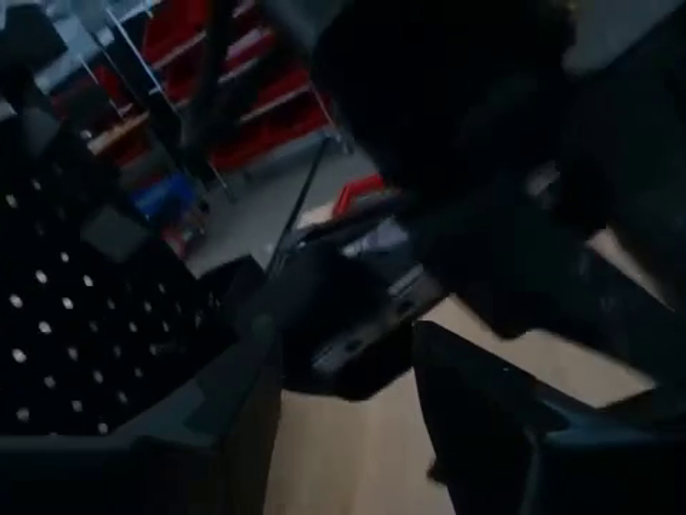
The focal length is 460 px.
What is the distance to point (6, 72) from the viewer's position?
0.37 m

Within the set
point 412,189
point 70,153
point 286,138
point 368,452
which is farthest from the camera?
point 286,138

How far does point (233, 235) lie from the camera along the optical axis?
3.31m

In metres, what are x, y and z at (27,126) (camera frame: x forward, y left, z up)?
(0.416, 0.298, 0.124)

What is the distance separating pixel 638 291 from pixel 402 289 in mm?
62

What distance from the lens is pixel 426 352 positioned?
0.342ft

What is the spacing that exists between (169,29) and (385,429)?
12.375ft

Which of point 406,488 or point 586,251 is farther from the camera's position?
point 406,488

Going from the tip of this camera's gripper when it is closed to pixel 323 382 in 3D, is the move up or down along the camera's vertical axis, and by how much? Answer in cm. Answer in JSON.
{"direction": "down", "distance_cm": 2.0}

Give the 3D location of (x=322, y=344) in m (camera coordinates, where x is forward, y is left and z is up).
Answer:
(0.143, 0.007, -0.027)

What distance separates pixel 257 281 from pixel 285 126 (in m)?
3.37

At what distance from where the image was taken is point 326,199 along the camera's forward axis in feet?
9.95

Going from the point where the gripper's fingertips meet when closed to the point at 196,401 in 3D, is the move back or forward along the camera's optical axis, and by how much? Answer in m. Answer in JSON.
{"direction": "back", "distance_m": 0.044}

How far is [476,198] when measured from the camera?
114 mm

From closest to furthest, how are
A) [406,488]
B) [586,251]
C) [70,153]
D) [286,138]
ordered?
1. [586,251]
2. [406,488]
3. [70,153]
4. [286,138]

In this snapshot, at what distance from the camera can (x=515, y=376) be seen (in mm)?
77

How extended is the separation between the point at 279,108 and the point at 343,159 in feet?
2.22

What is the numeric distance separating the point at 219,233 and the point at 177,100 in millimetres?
1147

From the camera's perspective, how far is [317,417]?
1.513 ft

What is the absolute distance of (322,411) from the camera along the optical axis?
1.526 feet

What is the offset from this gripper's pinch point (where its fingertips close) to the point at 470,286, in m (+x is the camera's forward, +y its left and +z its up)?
(0.011, -0.030, 0.013)

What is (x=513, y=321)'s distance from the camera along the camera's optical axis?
132 millimetres

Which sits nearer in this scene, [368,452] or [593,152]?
[593,152]

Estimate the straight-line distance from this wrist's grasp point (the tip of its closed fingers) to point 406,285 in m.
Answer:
0.04

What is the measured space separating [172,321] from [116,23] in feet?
12.86

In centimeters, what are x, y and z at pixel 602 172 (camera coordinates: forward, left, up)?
(10.3, -5.6, 1.8)
